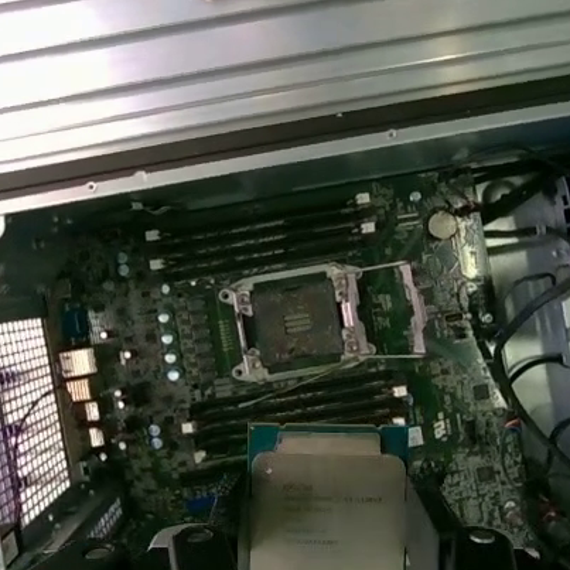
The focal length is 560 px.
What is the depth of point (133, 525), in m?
0.396
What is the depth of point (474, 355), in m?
0.402
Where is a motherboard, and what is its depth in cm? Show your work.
Location: (323, 304)
Opposite edges: (72, 397), (481, 357)
Span in pixels = sqrt((481 - 72)^2 + (397 - 357)^2) = 411 px
True span: about 28.6 cm
Distance from the camera = focal length * true span / span in pixels = 560 * 28.6 / 411 = 39.0 cm
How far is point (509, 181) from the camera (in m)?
0.421
